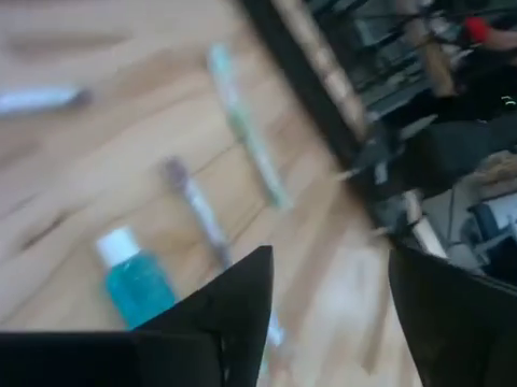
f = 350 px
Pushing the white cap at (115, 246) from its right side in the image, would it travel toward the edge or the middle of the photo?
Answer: the edge
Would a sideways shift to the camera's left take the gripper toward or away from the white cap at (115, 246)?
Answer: toward
